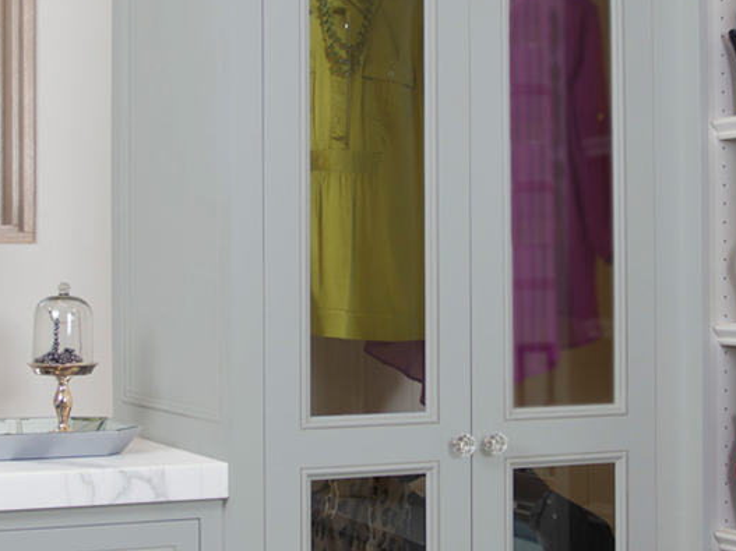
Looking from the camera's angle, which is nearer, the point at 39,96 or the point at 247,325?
the point at 247,325

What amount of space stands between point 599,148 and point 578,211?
124mm

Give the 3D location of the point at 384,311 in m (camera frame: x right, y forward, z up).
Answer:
(0.03, 2.04, -0.06)

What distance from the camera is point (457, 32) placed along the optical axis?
2.07 m

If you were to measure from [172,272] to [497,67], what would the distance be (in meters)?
0.69

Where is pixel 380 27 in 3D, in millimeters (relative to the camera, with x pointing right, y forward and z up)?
(21, 2048, 430)

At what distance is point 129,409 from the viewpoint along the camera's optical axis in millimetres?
2313

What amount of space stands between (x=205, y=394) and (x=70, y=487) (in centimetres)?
29

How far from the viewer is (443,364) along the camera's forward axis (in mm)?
2052

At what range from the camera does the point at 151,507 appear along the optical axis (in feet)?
6.17

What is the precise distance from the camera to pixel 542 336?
2.13 metres

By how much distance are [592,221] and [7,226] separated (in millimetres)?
1178

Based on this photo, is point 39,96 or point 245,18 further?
point 39,96

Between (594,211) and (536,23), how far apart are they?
36cm

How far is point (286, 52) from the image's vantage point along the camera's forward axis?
6.44 feet

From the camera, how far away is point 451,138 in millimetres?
2060

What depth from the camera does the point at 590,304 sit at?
217cm

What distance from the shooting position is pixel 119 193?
2337 millimetres

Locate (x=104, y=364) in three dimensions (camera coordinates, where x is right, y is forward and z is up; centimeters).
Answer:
(-55, 245, -19)

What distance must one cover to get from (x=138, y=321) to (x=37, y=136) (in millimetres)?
479
